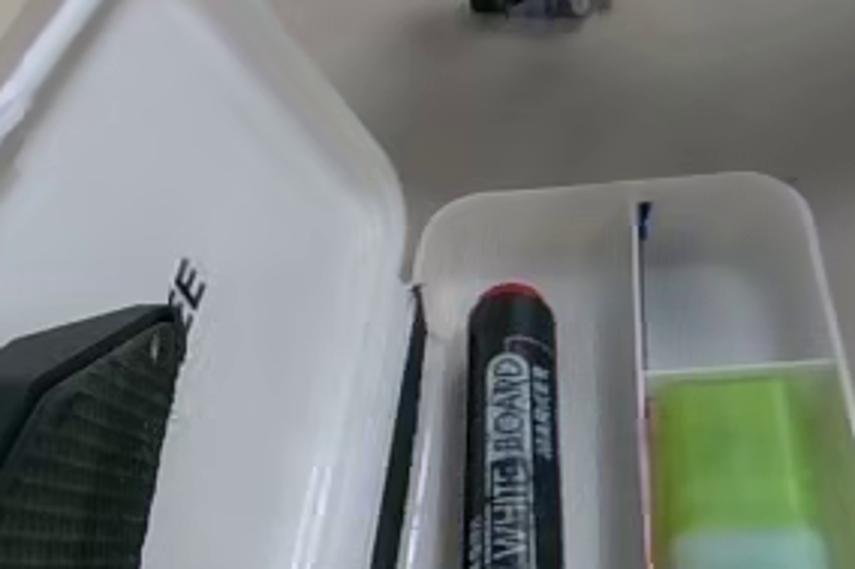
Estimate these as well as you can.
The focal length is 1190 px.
Question: width of the bright green cap located at [736, 438]?
Answer: 0.029 m.

